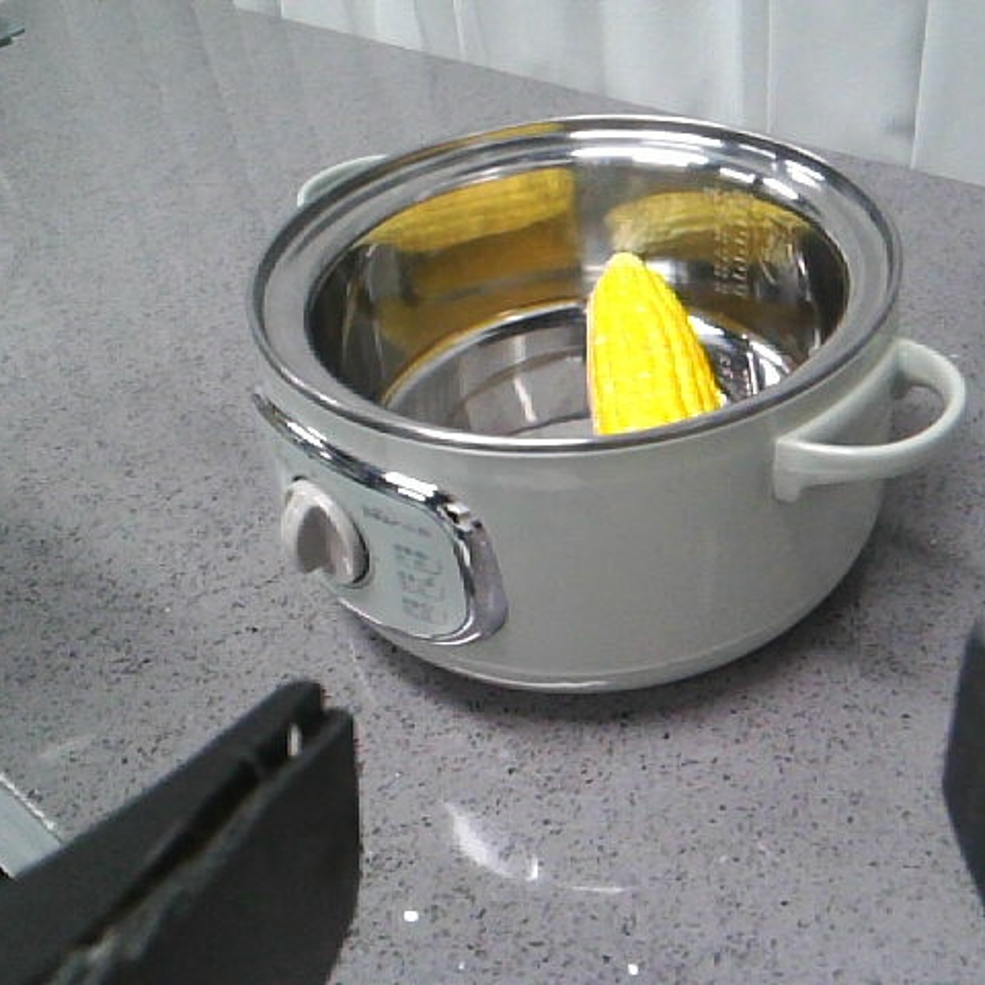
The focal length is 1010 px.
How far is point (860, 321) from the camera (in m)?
0.328
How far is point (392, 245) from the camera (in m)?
0.430
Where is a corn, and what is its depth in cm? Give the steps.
Location: (647, 356)
Endpoints: (588, 350), (695, 329)
Span in pixels = √((695 − 588)² + (350 − 329)²) = 109 px
Actual span ≈ 4.5 cm
Depth = focal length × actual span / span in pixels = 1010 × 4.5 / 109 = 41.7 cm
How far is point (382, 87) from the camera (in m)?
0.890
